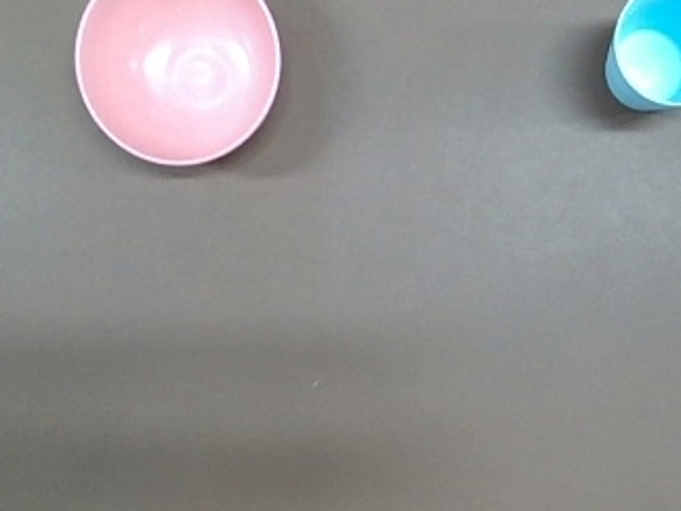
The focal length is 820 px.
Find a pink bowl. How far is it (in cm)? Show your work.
Location: (179, 38)
Edge pixels: (76, 58), (280, 58)
Apparent size = 280 - 76 = 204 px
True size ≈ 13.3 cm
Distance from the camera = focal length · true size / apparent size = 820 · 13.3 / 204 = 53.5 cm
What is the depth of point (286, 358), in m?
0.588
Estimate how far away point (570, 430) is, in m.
0.586
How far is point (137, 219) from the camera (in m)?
0.581
